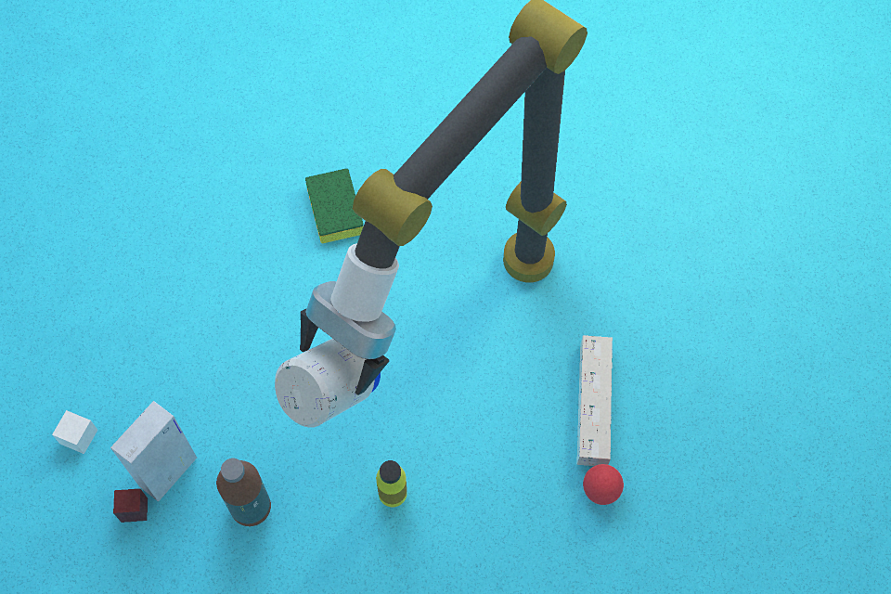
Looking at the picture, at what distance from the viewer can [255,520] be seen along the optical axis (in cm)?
171.1

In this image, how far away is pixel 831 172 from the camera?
200.5 centimetres

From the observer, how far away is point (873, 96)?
81.69 inches

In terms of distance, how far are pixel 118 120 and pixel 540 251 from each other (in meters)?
0.770

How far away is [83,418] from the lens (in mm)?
1760

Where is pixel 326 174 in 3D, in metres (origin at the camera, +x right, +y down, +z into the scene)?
(-0.196, -0.202, 1.961)

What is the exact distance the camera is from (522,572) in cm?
170.4

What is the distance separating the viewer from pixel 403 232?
1.343 m

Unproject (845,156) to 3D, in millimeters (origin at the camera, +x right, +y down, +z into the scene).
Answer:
(677, -238, 2019)

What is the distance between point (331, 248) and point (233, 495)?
485 mm

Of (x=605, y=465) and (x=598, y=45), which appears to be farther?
(x=598, y=45)

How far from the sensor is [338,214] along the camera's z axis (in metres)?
1.926

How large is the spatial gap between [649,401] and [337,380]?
581 millimetres

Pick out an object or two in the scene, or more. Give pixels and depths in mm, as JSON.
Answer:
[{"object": "bottle", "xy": [392, 484], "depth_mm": 1667}]

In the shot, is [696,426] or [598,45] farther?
[598,45]

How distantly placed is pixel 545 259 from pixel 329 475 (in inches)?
18.83

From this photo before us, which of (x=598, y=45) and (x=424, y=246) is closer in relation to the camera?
(x=424, y=246)

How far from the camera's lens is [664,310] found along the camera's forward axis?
1889 mm
